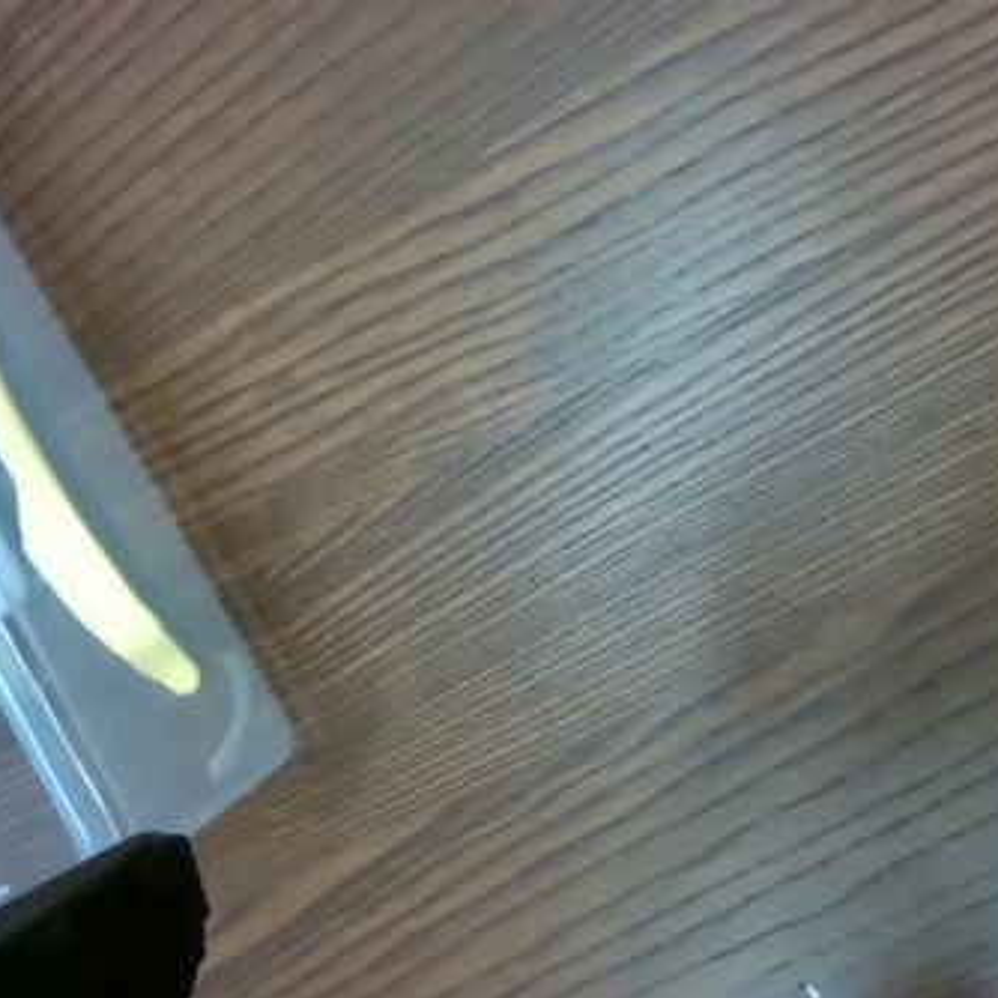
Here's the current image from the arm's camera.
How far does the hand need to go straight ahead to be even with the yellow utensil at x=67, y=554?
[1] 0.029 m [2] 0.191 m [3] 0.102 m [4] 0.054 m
[2] 0.191 m
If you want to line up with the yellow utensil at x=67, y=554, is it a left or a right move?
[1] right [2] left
[2] left
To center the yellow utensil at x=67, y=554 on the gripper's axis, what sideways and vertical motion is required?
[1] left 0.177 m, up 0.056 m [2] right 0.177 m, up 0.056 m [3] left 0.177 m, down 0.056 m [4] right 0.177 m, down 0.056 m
[3] left 0.177 m, down 0.056 m
